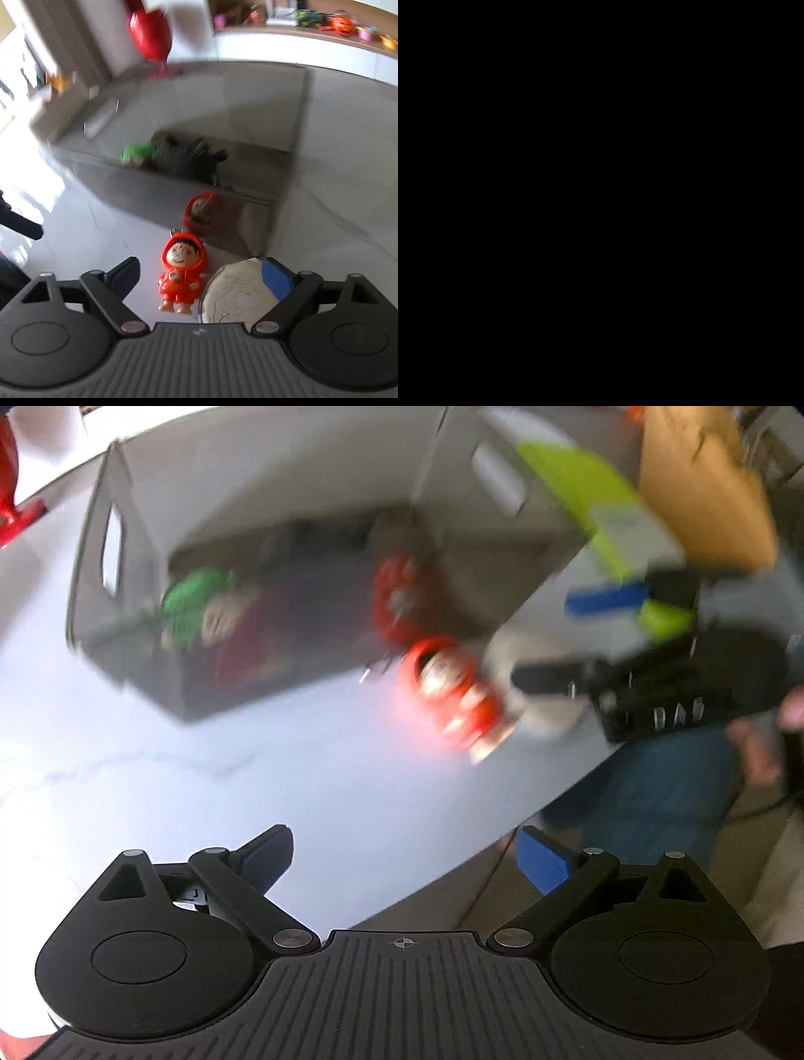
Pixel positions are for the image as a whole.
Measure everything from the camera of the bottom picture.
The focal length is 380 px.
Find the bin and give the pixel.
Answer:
[300,471]

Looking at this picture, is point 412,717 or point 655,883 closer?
point 655,883

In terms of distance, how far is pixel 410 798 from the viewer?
276 mm

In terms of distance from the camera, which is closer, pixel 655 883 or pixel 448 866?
pixel 655 883

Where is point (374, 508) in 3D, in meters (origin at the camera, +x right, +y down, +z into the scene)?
(-0.031, -0.244, 0.336)

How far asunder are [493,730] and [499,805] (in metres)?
0.068

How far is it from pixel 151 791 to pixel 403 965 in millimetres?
263

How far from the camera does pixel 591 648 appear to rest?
349 millimetres

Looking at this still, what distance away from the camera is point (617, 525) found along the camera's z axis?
412 mm

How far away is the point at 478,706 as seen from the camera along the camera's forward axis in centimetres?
24.8

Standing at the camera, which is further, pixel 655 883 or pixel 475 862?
pixel 475 862

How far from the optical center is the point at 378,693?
0.287m

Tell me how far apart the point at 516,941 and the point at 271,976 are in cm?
4.2

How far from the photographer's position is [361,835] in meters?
0.262

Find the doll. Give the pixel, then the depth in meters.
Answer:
(446, 688), 0.250 meters

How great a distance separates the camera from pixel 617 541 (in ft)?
1.300

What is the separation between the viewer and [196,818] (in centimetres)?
23.9

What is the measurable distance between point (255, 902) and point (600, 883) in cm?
7.7

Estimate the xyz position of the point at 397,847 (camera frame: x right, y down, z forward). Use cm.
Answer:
(-0.4, 7.6, 26.5)
